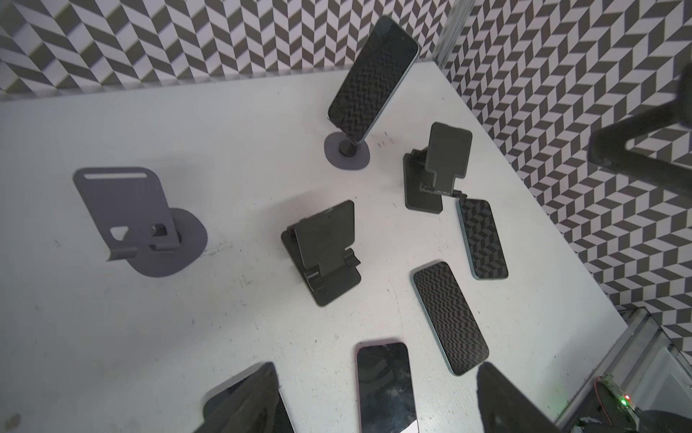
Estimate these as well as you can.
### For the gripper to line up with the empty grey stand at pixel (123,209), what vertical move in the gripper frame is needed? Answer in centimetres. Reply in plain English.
Shift 0.4 cm up to line up.

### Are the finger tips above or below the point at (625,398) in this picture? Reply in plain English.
In the picture, the finger tips are above the point at (625,398).

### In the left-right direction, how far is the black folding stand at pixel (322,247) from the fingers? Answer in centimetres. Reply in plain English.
About 5.5 cm to the left.

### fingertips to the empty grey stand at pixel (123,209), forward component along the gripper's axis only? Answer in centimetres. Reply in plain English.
About 16.4 cm.

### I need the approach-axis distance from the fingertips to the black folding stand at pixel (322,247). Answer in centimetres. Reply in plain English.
Approx. 18.5 cm.

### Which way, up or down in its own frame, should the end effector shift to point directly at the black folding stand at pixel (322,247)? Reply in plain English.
It's down in the gripper's frame.

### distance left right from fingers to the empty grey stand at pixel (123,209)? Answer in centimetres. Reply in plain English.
Roughly 24.1 cm to the left.

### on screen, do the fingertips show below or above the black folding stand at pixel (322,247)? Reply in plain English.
In the photo, the fingertips are below the black folding stand at pixel (322,247).

